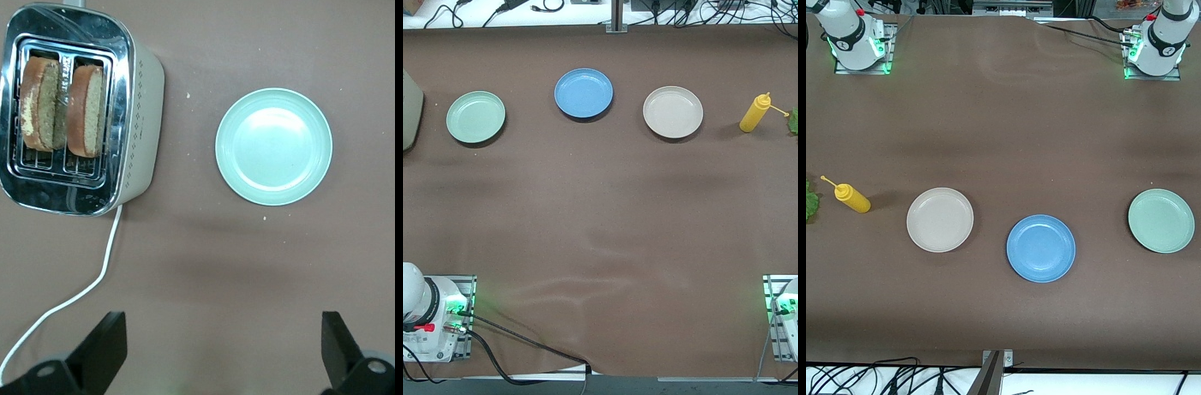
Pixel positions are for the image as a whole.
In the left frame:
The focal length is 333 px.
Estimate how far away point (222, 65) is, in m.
0.566
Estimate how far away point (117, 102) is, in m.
0.397
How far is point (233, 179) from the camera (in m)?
0.580
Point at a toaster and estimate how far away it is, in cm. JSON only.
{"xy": [141, 113], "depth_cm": 45.0}
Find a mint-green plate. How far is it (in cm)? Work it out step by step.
Position in the image: (272, 147)
Endpoints: (215, 147), (332, 147)
Span in the image = 332 - 215 = 117 px
Actual span: about 20.1 cm
Distance from the camera = focal length * actual span / span in the image = 333 * 20.1 / 117 = 57.2 cm
